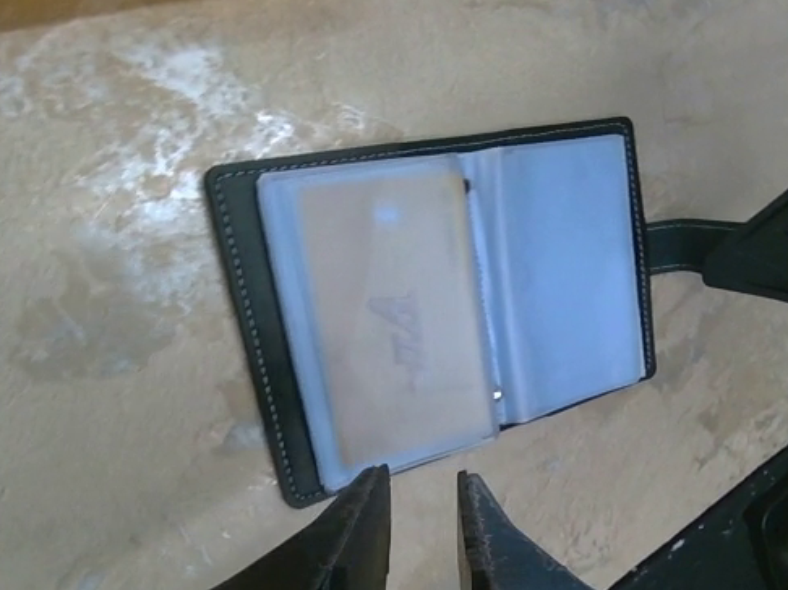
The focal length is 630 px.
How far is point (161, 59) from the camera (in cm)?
16.3
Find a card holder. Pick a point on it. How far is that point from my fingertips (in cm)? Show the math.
Where the fingertips would meet: pixel (421, 482), depth ≈ 14.8 cm
Card holder: pixel (436, 292), depth ≈ 20.5 cm
Ahead = object depth - fingertip depth = 20.5 - 14.8 = 5.7 cm
Right of the fingertips ≈ 0.2 cm
Down from the fingertips ≈ -5.2 cm
Total distance = sqrt(ahead^2 + right^2 + down^2) = sqrt(5.7^2 + 0.2^2 + (-5.2)^2) = 7.7 cm
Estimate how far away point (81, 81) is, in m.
0.156
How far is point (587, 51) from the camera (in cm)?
22.9
